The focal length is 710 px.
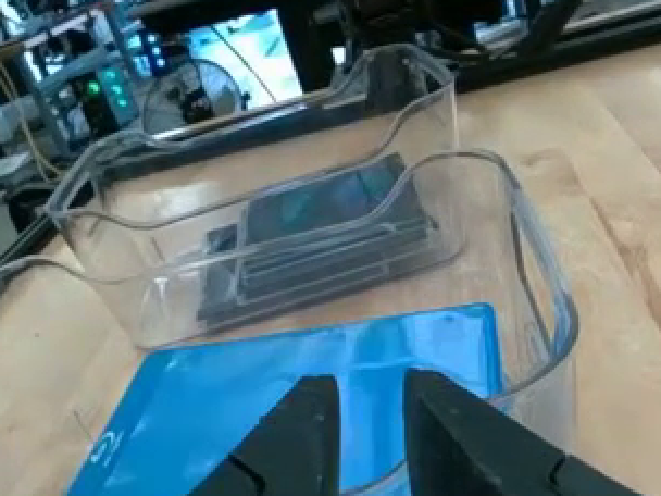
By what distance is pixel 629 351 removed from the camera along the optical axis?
0.997 feet

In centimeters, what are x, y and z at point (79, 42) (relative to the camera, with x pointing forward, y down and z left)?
(425.7, -125.2, 153.8)

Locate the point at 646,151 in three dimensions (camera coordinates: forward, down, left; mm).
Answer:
(466, -62, -204)

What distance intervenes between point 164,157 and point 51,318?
1.024ft

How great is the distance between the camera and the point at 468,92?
27.51 inches

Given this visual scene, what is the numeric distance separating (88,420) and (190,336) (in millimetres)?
79

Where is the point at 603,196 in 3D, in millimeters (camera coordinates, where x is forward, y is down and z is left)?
(428, -30, -162)

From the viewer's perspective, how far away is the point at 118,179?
790 mm

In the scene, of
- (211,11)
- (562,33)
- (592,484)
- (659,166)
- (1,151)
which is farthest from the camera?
(1,151)

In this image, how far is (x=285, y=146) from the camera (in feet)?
2.367

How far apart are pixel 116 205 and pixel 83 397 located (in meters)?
0.350

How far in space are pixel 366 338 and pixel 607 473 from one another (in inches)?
4.15

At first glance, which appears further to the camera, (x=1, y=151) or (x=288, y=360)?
(x=1, y=151)

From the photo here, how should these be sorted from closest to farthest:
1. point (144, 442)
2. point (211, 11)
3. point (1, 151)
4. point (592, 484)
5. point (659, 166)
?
1. point (592, 484)
2. point (144, 442)
3. point (659, 166)
4. point (211, 11)
5. point (1, 151)

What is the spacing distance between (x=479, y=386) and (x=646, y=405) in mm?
70

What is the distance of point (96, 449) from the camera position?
280mm

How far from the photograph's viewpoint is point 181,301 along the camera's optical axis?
18.51 inches

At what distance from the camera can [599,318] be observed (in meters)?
0.330

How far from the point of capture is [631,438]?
262 mm

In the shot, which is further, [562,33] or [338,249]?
[562,33]

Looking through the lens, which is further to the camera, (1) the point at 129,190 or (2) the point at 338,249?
(1) the point at 129,190

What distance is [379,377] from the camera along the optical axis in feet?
0.911

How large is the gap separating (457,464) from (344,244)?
14.66 inches
